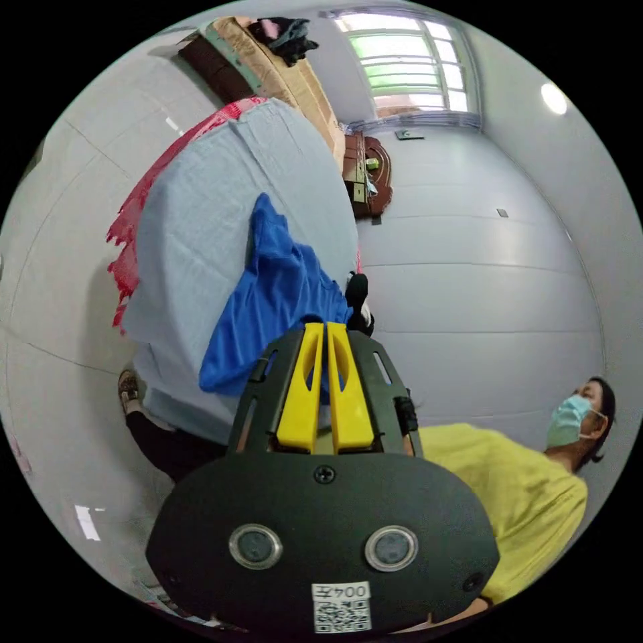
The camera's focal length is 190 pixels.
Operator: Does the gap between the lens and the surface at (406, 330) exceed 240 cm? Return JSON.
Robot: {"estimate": false}
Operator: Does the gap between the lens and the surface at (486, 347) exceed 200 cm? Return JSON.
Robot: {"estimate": false}
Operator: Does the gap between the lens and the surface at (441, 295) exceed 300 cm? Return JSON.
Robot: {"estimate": false}
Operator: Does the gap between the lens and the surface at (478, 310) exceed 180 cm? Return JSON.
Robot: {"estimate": false}
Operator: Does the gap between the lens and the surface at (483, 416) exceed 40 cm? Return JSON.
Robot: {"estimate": true}
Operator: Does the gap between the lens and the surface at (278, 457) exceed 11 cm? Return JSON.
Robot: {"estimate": false}
